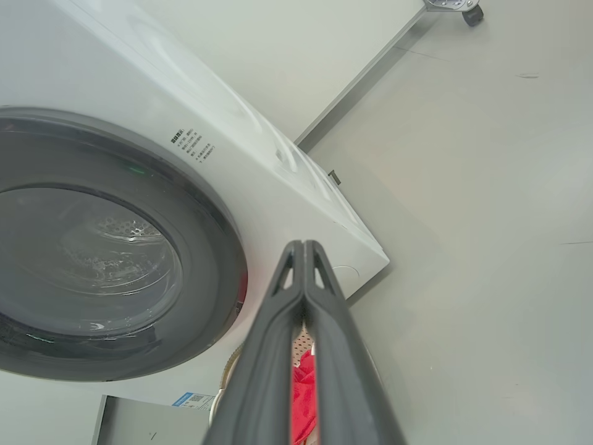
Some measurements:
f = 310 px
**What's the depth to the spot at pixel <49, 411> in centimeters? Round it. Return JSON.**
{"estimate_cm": 94}

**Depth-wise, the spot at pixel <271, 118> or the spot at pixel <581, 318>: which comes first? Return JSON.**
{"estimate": "spot at pixel <581, 318>"}

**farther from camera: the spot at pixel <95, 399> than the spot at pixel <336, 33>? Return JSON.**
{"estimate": true}

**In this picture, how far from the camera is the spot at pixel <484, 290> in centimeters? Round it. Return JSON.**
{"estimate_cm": 44}

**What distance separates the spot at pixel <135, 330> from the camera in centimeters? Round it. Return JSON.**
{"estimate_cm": 50}

